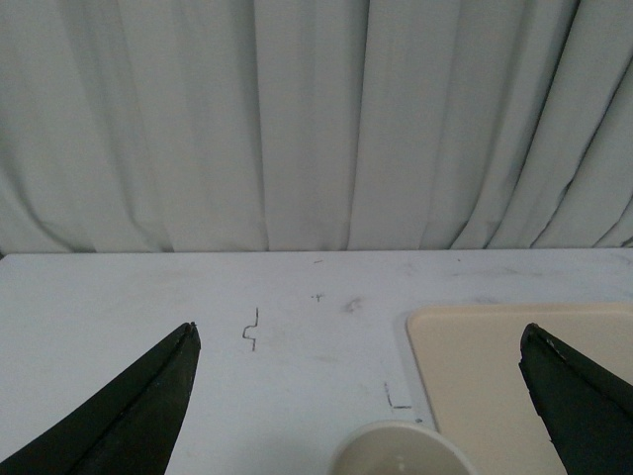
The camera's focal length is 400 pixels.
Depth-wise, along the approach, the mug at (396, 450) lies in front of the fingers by 8 centimeters.
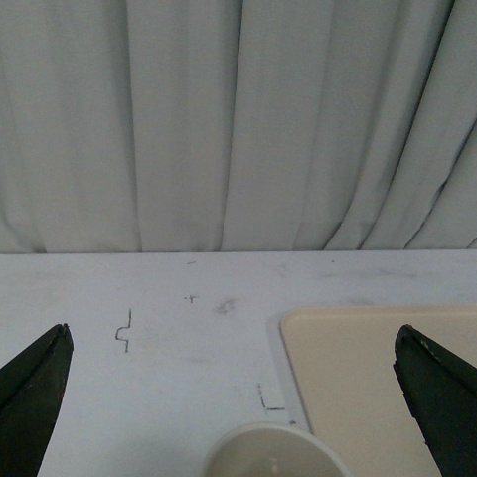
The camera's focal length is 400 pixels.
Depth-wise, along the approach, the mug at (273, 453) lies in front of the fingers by 8 centimeters.
